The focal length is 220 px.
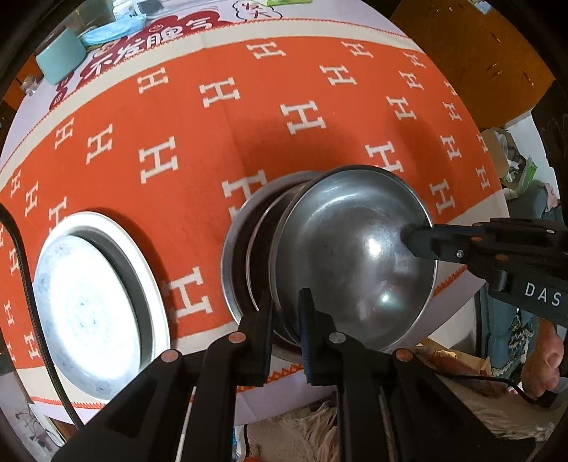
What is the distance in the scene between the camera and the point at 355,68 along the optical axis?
0.254 metres

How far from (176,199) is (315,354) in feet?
0.627

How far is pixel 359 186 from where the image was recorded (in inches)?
4.81

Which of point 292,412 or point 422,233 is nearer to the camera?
point 422,233

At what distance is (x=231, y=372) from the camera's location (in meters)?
0.061

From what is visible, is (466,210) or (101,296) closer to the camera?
(101,296)

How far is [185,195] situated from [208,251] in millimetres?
62

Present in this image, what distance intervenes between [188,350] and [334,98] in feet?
1.123

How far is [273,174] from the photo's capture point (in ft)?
0.703

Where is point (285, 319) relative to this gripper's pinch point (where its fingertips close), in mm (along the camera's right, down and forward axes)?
(2, 5, -24)

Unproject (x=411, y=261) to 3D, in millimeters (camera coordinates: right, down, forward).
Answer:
(88, 14, 131)

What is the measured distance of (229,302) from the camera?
0.148 m

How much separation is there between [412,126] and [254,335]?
342 millimetres

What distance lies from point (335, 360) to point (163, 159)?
237 millimetres

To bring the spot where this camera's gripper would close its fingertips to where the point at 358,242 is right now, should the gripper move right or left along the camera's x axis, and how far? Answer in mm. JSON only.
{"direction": "right", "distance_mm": 49}

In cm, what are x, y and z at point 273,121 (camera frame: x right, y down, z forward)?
(-1.1, -13.5, 22.1)

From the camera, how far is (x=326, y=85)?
0.786 feet

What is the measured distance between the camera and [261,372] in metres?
0.066

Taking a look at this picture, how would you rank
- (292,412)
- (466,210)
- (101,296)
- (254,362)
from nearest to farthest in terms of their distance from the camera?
(254,362) < (101,296) < (292,412) < (466,210)

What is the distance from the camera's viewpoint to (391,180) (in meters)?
0.117

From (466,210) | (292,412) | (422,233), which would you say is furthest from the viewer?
(466,210)

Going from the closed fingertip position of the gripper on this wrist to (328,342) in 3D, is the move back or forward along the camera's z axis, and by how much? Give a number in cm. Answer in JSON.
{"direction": "back", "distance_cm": 5.6}

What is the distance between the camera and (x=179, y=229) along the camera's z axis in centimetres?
19.5

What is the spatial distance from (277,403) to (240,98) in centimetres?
35.0

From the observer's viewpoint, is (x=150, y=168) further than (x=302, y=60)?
No

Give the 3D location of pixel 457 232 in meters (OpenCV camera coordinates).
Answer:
(0.103, -0.005, 0.098)

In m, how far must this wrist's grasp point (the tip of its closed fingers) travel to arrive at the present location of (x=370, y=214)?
0.076
